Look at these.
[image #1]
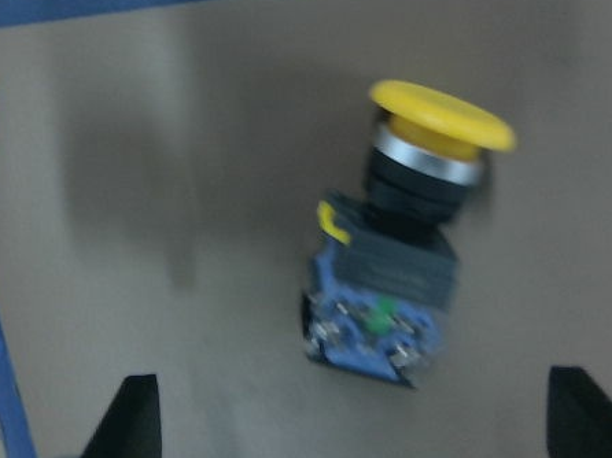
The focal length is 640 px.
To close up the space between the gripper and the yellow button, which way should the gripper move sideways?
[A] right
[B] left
[A] right

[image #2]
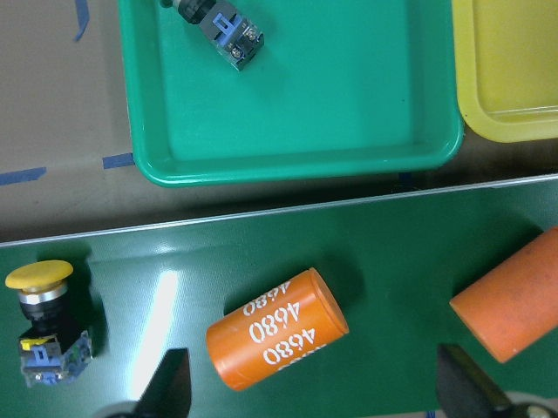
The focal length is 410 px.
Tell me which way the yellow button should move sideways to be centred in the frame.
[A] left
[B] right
[B] right

